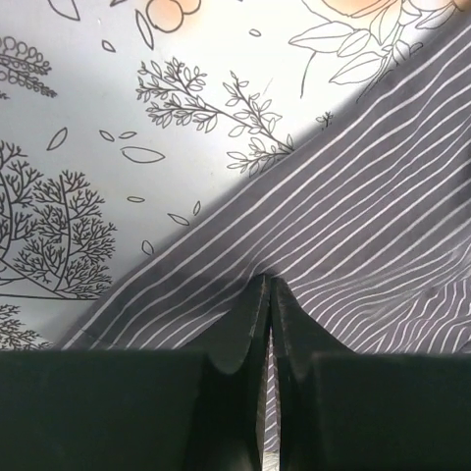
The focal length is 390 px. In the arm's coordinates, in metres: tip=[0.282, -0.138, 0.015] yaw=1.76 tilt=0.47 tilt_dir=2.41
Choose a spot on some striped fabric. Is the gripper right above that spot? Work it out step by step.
Striped fabric: at (428, 226)
Where the gripper would land: (269, 285)
Offset right in the image ≈ 0.069 m
Offset up in the image ≈ 0.014 m
Image right, in the arm's axes = (cos(yaw), sin(yaw)) = (cos(1.76), sin(1.76)) = (-0.188, 0.982)
Image up, in the arm's axes = (-sin(yaw), cos(yaw)) = (-0.982, -0.188)
Move = offset right × image right + offset up × image up = 0.069 × (-0.188, 0.982) + 0.014 × (-0.982, -0.188) = (-0.027, 0.065) m
Target = tip + move = (0.282, -0.138) + (-0.027, 0.065) = (0.255, -0.073) m
Length of the move = √((-0.027)² + 0.065²) = 0.070 m
Lined up (within 0.02 m)? 0.070 ≥ 0.02, so no
